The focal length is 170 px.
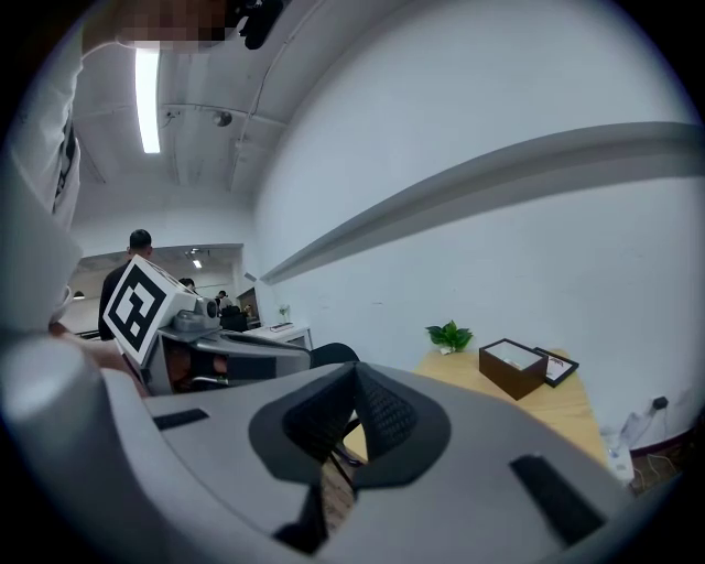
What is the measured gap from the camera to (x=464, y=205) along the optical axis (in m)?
0.613

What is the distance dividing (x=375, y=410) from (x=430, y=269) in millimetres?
788

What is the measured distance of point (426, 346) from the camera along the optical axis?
813mm

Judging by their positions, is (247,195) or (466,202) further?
(247,195)

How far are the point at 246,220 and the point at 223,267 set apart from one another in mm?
3471

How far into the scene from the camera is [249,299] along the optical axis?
4.141 m

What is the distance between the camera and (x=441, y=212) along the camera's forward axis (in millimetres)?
691

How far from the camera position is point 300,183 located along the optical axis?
132.2cm

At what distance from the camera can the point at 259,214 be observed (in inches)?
94.10

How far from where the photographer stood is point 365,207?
816 millimetres

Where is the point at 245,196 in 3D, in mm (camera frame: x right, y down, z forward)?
(-2140, -1655, 2712)

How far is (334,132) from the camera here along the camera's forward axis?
94.6 cm

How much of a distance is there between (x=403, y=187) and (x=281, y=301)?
2.260 meters

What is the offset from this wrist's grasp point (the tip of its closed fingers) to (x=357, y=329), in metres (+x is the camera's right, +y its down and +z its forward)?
(0.030, 0.308, 1.091)

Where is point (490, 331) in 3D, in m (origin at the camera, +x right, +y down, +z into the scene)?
(0.586, 0.215, 0.582)

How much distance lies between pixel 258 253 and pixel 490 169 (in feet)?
9.967

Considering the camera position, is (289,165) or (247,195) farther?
(247,195)

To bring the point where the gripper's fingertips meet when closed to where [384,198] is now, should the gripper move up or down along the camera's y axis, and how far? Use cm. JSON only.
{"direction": "up", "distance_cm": 43.8}

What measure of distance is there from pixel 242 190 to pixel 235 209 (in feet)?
1.347

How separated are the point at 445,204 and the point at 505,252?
33.5 cm

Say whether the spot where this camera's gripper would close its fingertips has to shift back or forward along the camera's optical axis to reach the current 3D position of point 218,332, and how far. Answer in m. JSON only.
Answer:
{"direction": "forward", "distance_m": 0.039}

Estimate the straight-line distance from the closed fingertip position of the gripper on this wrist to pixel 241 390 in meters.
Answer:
0.065

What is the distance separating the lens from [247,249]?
8.925ft

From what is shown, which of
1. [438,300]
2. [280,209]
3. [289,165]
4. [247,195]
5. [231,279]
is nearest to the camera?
[438,300]

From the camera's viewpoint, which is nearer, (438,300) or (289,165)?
(438,300)

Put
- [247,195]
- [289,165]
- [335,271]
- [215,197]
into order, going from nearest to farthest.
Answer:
[335,271] → [289,165] → [215,197] → [247,195]

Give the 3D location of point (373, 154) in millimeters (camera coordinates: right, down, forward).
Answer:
(101, -655, 739)
